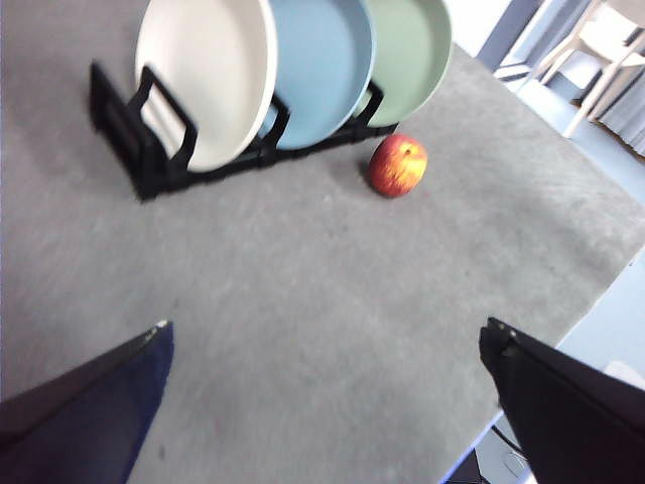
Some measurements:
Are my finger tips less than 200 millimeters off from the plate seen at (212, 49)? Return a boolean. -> False
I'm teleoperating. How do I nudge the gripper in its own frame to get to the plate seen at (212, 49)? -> 124 millimeters to the left, then 92 millimeters up, then 409 millimeters forward
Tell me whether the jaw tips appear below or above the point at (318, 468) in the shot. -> Above
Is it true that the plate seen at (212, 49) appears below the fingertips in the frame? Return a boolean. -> False
